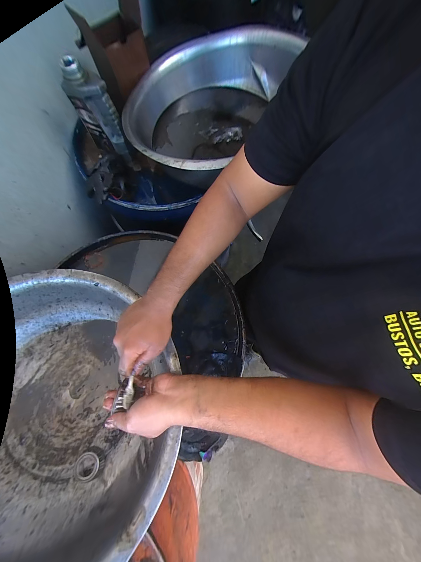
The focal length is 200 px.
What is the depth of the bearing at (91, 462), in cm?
42.0
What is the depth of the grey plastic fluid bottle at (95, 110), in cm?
54.7
